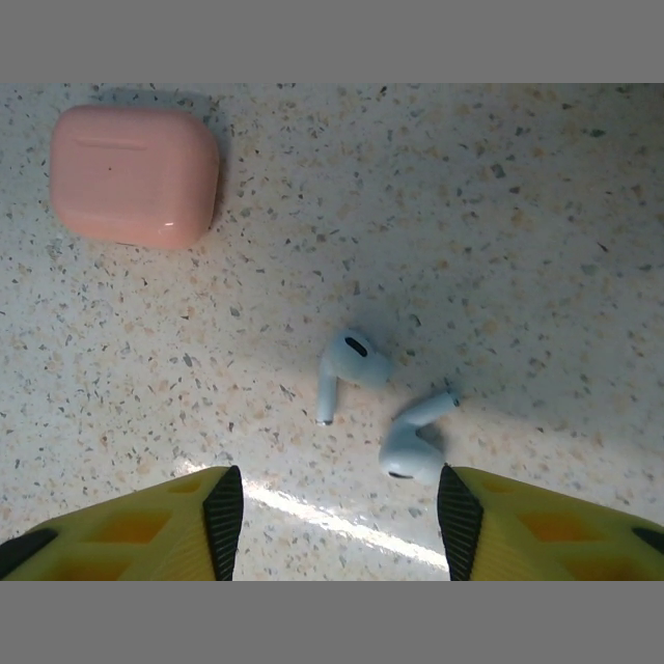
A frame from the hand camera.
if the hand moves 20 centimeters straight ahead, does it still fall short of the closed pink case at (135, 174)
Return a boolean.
false
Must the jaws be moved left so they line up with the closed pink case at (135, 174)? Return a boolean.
true
